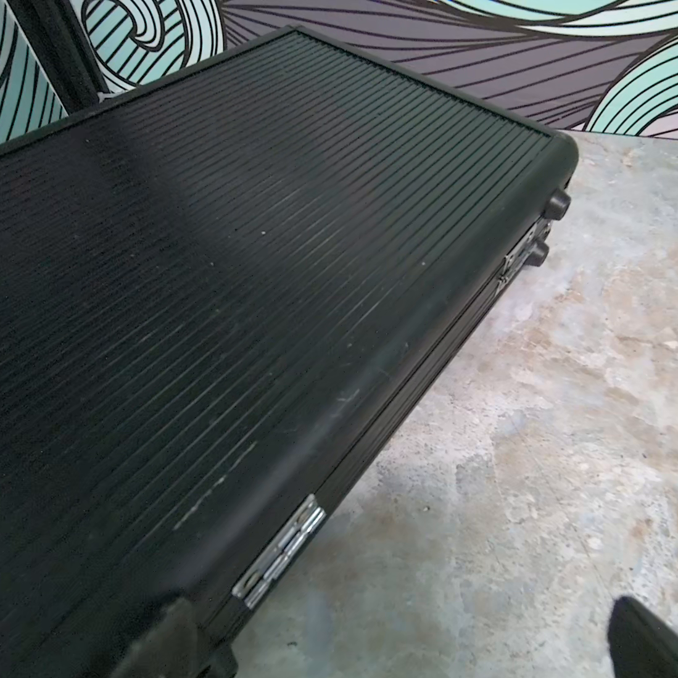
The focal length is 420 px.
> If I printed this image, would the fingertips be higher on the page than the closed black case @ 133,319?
no
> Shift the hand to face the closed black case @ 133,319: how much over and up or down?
93 mm left, 39 mm up
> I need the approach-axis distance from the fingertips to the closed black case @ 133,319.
~77 mm
